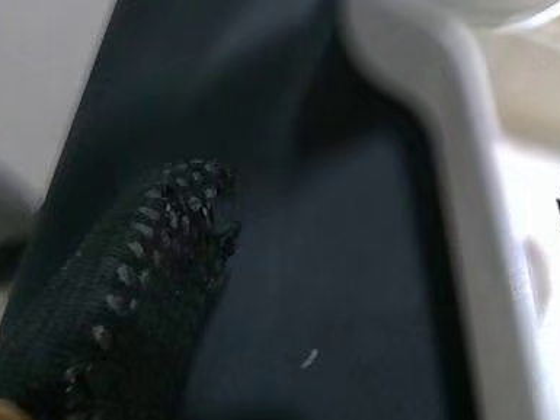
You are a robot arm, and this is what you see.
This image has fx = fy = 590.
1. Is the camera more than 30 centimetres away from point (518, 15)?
No.
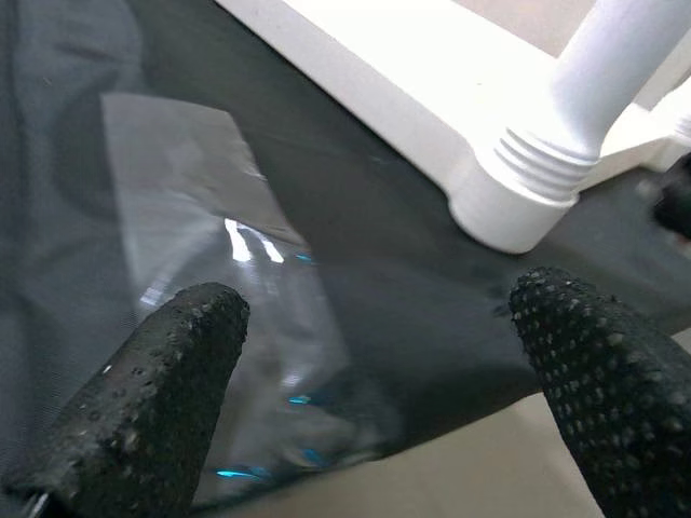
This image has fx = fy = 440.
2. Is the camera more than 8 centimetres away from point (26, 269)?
Yes.
